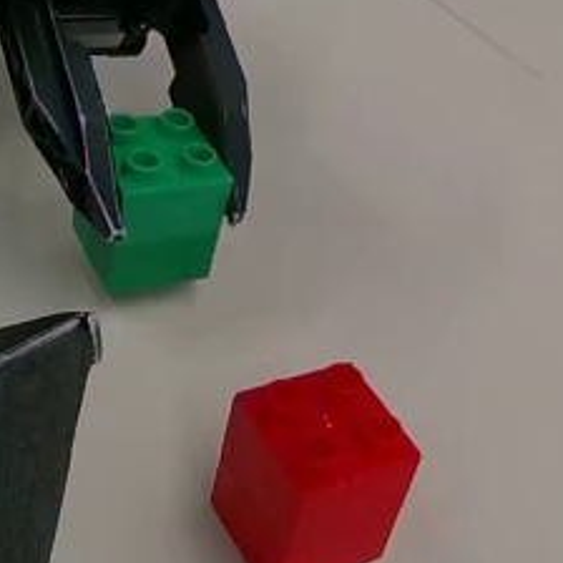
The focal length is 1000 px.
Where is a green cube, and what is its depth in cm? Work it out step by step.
Pixel: (177, 184)
Edge pixels: (129, 294), (180, 110)
Span in the image = sqrt((180 - 129)**2 + (294 - 110)**2) = 191 px
True span ~ 5.3 cm
Depth = focal length * true span / span in the image = 1000 * 5.3 / 191 = 27.7 cm
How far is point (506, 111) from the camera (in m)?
0.43
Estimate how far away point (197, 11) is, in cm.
28.8
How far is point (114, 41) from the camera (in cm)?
29.2
